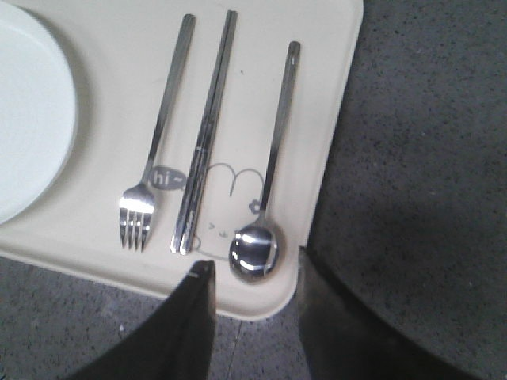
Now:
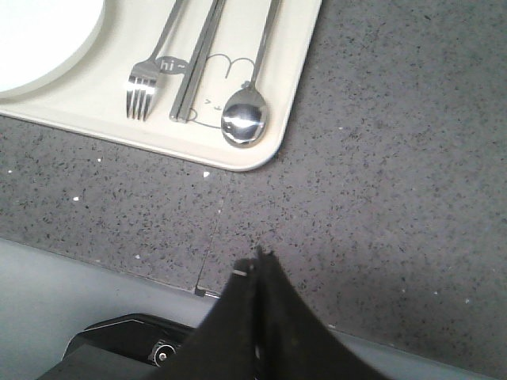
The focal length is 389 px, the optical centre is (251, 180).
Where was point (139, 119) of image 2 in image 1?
[136, 248]
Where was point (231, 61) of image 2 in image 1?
[236, 173]
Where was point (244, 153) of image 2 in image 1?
[255, 293]
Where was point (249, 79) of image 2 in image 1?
[257, 198]
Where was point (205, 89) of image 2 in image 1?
[208, 210]
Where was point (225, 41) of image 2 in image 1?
[226, 145]
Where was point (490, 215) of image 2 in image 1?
out of view
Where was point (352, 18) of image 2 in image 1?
[378, 112]
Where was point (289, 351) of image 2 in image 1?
on the gripper
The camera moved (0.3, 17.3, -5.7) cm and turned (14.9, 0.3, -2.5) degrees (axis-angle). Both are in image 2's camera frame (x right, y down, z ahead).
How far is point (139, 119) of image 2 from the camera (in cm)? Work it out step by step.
In image 1: (136, 248)
Lens distortion: small
Without the rotation = (136, 248) rotated by (-14.9, -0.3, 2.5) degrees = (119, 354)
Disparity in y = 354 - 119 = 235 px
Pixels from centre = 354 - 180 = 174 px
Depth = (focal length * move down - pixels from centre * move ahead) / disparity = (389 * 17.3 - 174 * (-5.7)) / 235 = (6729.7 - (-991.8)) / 235 = 7721.5 / 235 = 32.9 cm
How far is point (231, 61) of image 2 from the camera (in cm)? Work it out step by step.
In image 1: (236, 173)
Lens distortion: small
Without the rotation = (236, 173) rotated by (-14.9, -0.3, 2.5) degrees = (232, 275)
Disparity in y = 275 - 61 = 214 px
Pixels from centre = 275 - 180 = 95 px
Depth = (focal length * move down - pixels from centre * move ahead) / disparity = (389 * 17.3 - 95 * (-5.7)) / 214 = (6729.7 - (-541.5)) / 214 = 7271.2 / 214 = 34.0 cm
